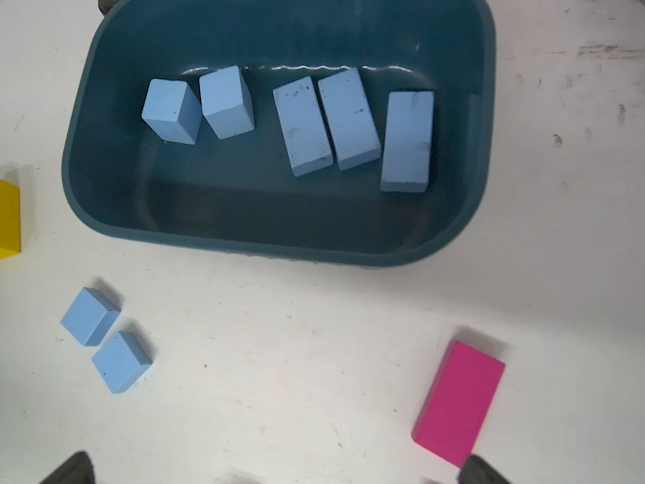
For the blue cube @ <93, 313> versus the dark teal rounded plastic tub @ <398, 21> in the camera frame, the vertical direction is down.
The vertical direction in the picture that takes the magenta block @ <454, 411> to the dark teal rounded plastic tub @ <398, 21> is up.
For horizontal centring in the image, the magenta block @ <454, 411> has to move to the left.
If the magenta block @ <454, 411> were picked up and set down at the blue cube @ <93, 313>, it would have traveled across the image to the left.
In the frame, the dark teal rounded plastic tub @ <398, 21> relative to the blue cube @ <93, 313> is on the right.
